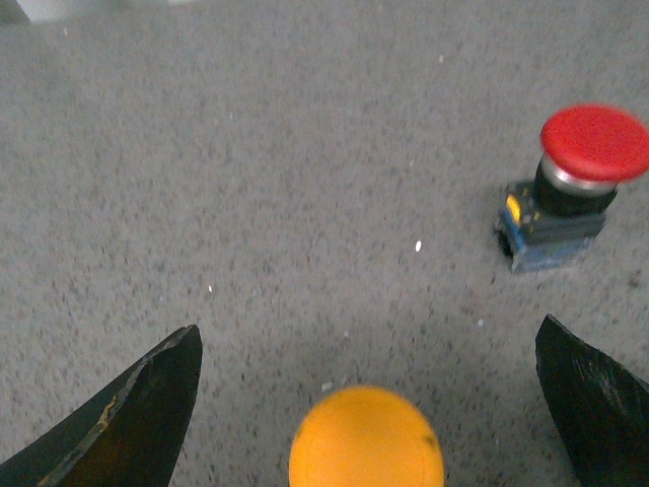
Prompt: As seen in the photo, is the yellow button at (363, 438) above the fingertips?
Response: no

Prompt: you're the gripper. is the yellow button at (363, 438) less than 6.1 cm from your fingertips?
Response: yes

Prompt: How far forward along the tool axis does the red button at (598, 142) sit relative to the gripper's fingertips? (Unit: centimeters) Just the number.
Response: 6.6

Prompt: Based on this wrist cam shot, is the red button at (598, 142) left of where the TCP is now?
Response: no

